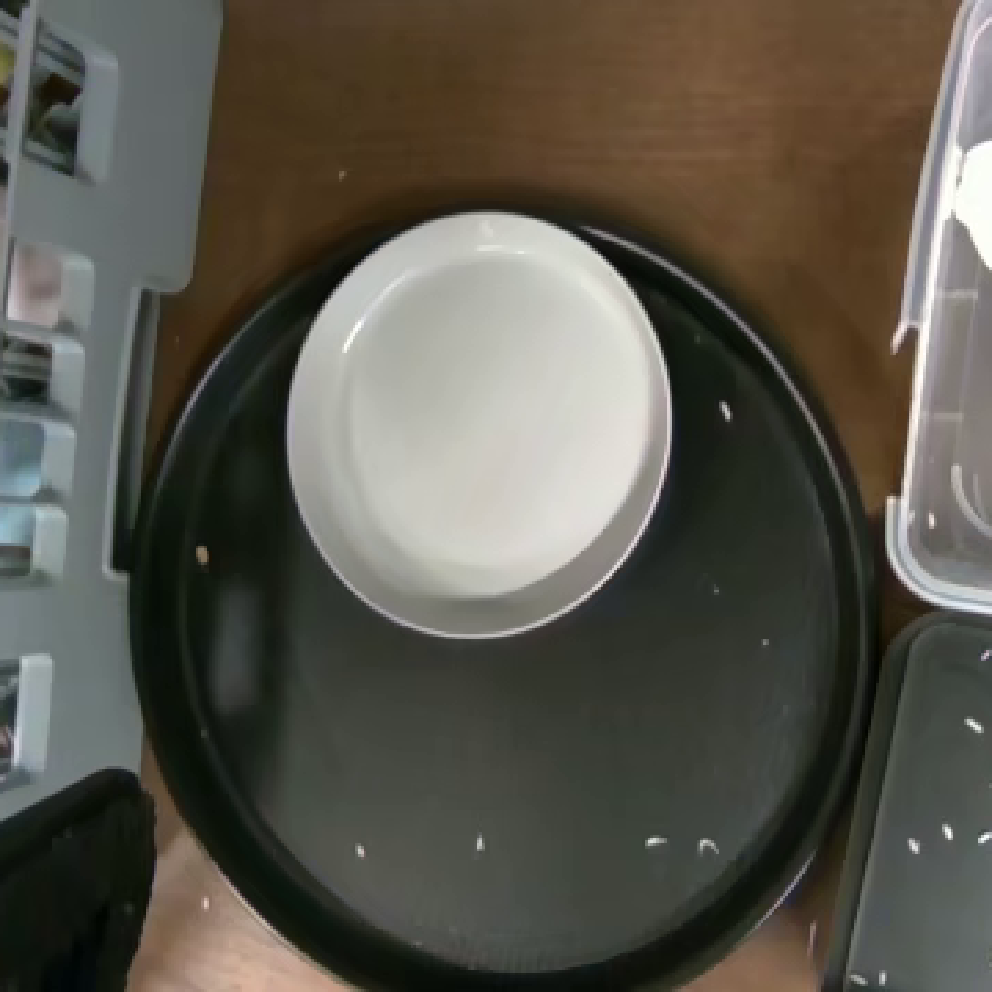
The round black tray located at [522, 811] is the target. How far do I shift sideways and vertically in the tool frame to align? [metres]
0.025 metres left and 0.227 metres down
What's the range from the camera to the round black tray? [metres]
0.403 metres
